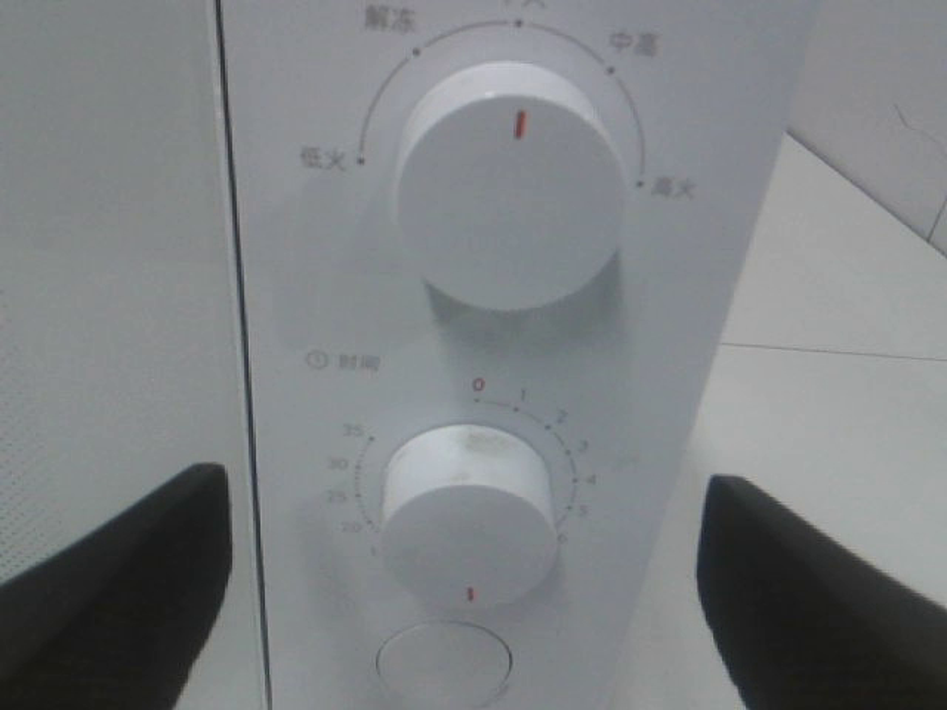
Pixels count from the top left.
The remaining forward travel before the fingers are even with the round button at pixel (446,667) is 54 mm.
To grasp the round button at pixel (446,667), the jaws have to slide left.
